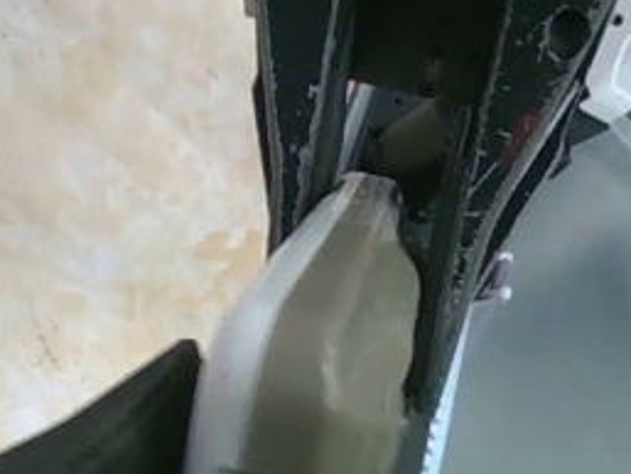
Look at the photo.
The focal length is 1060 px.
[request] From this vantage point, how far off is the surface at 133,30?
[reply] Around 22.1 in
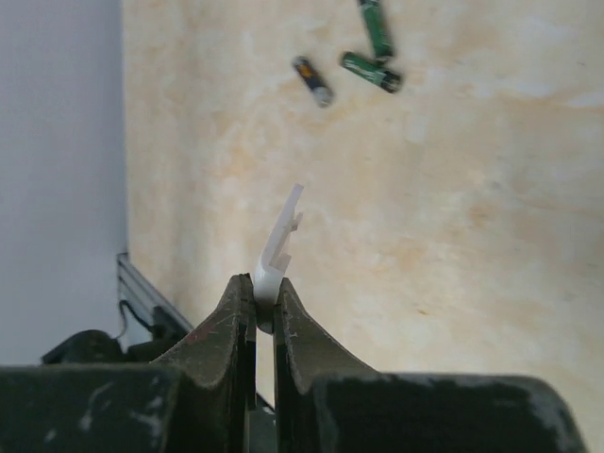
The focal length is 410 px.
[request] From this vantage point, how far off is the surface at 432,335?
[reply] Around 8.8 in
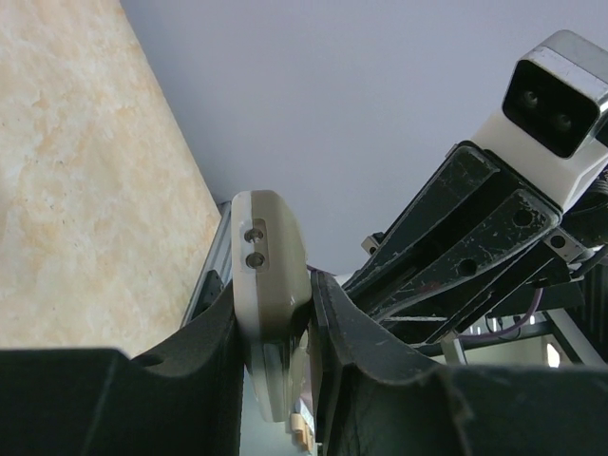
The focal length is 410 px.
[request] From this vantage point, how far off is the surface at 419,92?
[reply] Around 27.9 in
